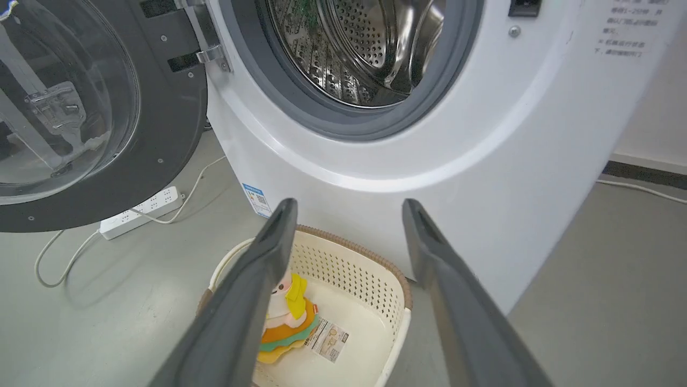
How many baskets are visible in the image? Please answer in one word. One
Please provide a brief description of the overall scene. A white front-loading washing machine stands on a plain grey floor, with a cream-coloured basket in front of it. The basket contains a soft toy with yellow, orange and green parts, and a white power strip with a cable lies on the floor to the left. Two dark gripper fingers extend into view from the bottom of the image.
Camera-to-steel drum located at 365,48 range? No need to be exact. 26 in
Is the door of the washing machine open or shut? The door of the washing machine is open.
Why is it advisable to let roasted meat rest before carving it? Resting allows the juices to redistribute through the meat, so that less liquid is lost when it is carved.
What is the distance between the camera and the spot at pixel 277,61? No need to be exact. 17 in
